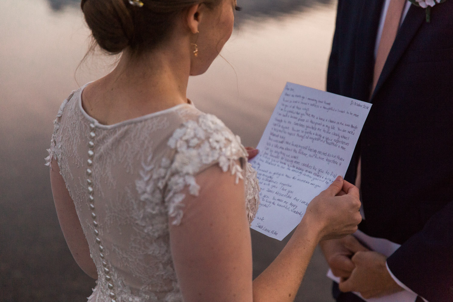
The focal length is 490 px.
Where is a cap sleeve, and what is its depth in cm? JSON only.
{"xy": [198, 159], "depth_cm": 59.0}
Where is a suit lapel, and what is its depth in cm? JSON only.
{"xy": [401, 43], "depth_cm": 90.9}
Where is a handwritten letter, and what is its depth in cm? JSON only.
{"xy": [304, 153], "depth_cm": 90.3}
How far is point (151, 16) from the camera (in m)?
0.634
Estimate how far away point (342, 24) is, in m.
1.106
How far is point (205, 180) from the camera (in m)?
0.588
